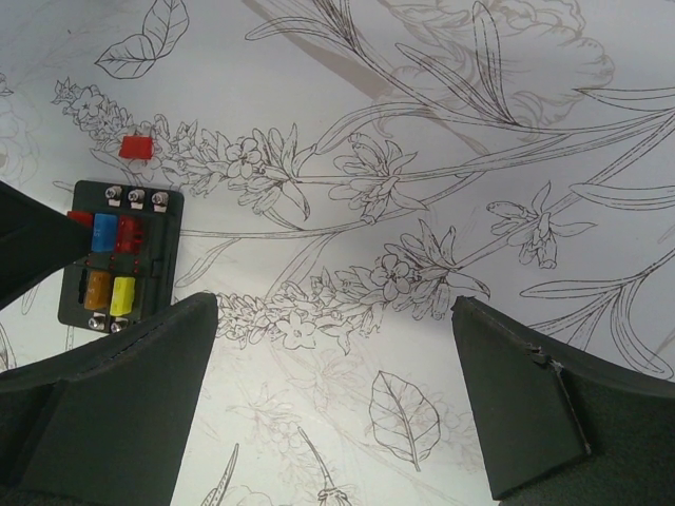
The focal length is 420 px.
does the gripper's pointing line pass within 0.049 metres of the red fuse at column 130, row 231
Answer: No.
does the gripper's pointing line pass within 0.05 metres of the blue fuse at column 103, row 237
Answer: No.
does the gripper's pointing line pass within 0.05 metres of the yellow fuse at column 122, row 290
Answer: No.
Looking down the gripper's axis, how far ahead of the tips is the red fuse at column 130, row 231 (m)?
Answer: 0.064 metres.
Going 0.04 metres along the direction the fingers point: short of the blue fuse at column 103, row 237 still?
Answer: Yes.
How far in front of the end effector tip, along its axis, is the yellow fuse at column 122, row 290 (m)?
Answer: 0.038 metres.
